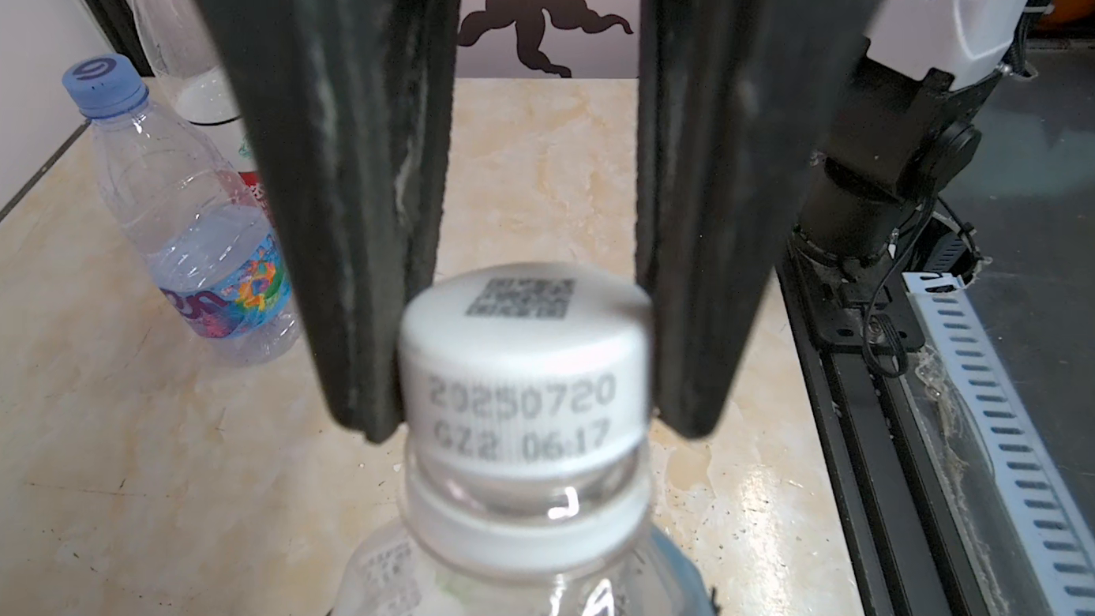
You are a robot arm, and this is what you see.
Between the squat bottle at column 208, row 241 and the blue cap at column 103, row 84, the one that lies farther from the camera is the squat bottle.
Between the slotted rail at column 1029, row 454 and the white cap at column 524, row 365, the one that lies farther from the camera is the slotted rail.
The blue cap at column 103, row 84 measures 31 mm across.
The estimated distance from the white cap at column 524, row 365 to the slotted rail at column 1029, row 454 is 419 mm.
